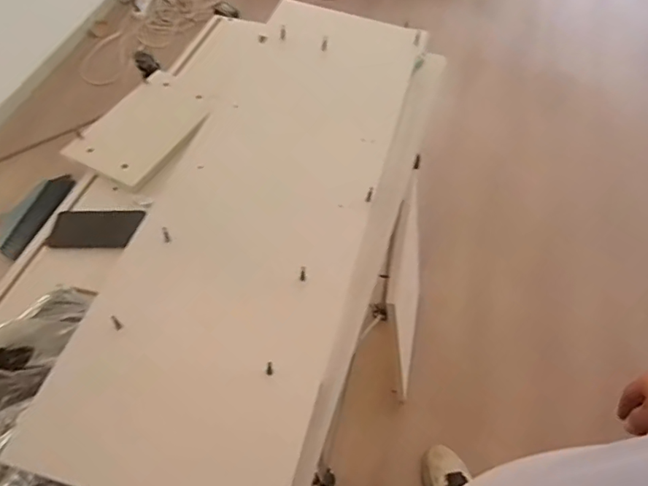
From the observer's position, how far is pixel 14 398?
0.723 m

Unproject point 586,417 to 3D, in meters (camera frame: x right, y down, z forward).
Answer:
(0.984, 0.655, 1.895)

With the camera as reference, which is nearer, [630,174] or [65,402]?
[65,402]

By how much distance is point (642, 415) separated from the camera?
0.620 meters

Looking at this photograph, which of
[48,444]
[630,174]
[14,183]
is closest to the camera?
[48,444]

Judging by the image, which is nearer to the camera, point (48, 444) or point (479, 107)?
point (48, 444)

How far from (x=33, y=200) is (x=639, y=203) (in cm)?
228.0

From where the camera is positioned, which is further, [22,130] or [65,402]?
[22,130]

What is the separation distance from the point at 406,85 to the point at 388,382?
81.7 centimetres

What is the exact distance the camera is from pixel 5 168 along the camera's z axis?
237.7 cm

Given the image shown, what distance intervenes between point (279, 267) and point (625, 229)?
1.654 metres

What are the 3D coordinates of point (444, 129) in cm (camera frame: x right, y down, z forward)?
(49.4, -46.4, 207.0)

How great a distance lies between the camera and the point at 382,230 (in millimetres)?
883

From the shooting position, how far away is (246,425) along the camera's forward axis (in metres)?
0.661

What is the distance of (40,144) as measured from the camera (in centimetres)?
236.5

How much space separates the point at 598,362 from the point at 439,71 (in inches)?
53.75

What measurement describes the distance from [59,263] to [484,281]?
4.757ft

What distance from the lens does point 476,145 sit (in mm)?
2020

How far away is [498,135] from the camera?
2006 mm

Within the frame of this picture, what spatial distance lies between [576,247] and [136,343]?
1.727 m

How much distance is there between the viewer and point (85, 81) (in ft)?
8.545

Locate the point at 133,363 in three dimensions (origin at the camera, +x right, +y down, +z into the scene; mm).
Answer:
(-256, 162, 684)

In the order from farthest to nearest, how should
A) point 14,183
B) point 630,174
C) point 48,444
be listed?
point 14,183 > point 630,174 > point 48,444
